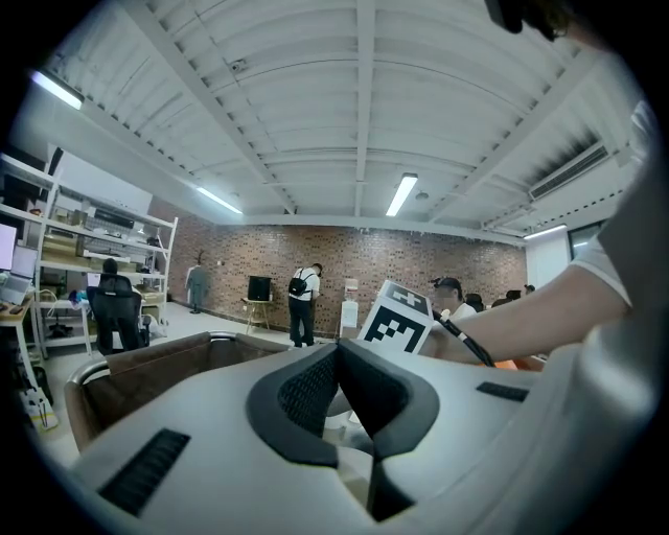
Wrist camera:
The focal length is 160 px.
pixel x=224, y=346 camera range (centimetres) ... 37.2
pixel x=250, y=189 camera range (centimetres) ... 278.4
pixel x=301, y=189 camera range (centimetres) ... 280.9
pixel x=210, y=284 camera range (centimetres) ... 350.6
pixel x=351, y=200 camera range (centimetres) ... 309.6
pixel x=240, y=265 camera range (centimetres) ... 352.0
